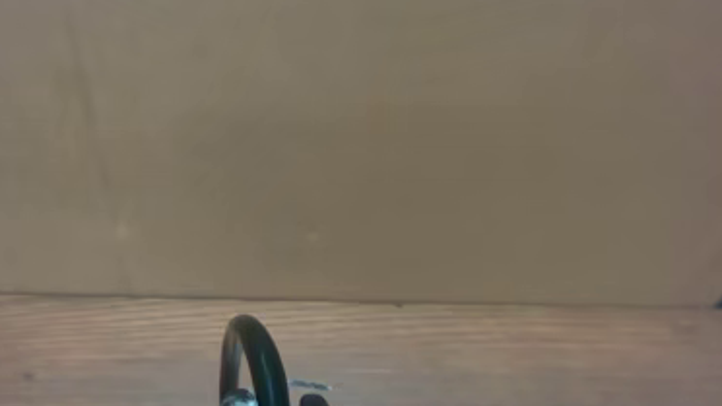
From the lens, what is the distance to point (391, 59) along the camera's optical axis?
1.589 feet

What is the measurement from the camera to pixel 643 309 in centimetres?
75.2

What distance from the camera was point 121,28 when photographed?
0.447 meters

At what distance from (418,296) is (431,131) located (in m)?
0.244

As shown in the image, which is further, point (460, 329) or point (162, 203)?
point (460, 329)

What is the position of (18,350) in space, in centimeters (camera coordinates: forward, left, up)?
(63.1, 36.3, -15.7)

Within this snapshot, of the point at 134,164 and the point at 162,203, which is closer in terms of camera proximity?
the point at 134,164

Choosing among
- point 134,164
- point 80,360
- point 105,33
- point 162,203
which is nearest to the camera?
point 105,33

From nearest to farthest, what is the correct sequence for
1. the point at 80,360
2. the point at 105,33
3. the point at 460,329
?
1. the point at 105,33
2. the point at 80,360
3. the point at 460,329

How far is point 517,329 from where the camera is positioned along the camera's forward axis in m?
0.718

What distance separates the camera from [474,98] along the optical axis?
51.7 centimetres

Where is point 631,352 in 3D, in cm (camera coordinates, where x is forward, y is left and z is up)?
(71.3, -28.8, -16.0)

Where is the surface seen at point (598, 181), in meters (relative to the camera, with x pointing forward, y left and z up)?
(0.597, -0.213, 0.020)

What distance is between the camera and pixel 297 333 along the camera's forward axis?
685mm

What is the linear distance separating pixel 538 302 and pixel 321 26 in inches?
17.17

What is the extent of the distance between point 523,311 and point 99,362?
466 mm

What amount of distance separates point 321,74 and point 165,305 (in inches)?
13.69

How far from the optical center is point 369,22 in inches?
18.11

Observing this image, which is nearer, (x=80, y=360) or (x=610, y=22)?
(x=610, y=22)

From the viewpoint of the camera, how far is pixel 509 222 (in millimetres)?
634

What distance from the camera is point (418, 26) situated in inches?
18.28

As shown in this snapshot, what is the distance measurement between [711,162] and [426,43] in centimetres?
29.4

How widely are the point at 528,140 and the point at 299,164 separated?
19.8 centimetres
